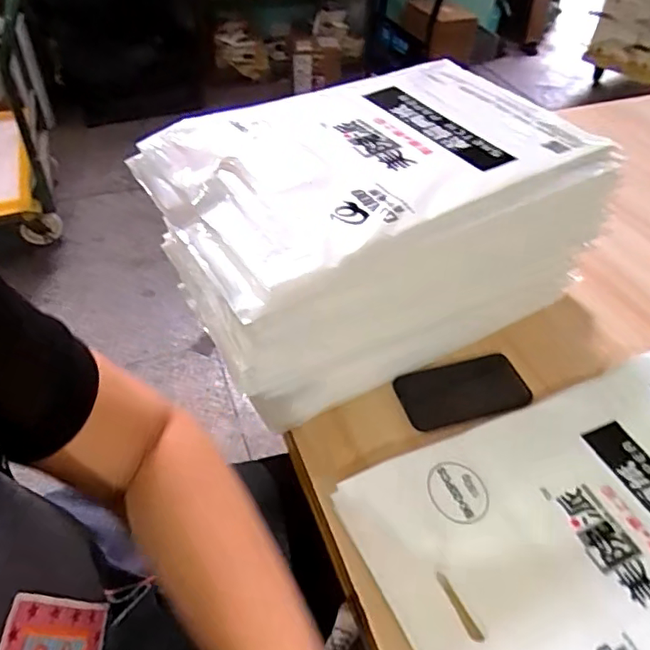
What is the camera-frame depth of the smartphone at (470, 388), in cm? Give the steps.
Edge pixels: (402, 407), (521, 377)
Physical size parallel to the image plane ≈ 14.5 cm
Size in the image = √((521 − 402)² + (407 − 377)²) = 123 px
Focal length ≈ 560 px
Depth = focal length × physical size / size in the image = 560 × 14.5 / 123 = 66.0 cm
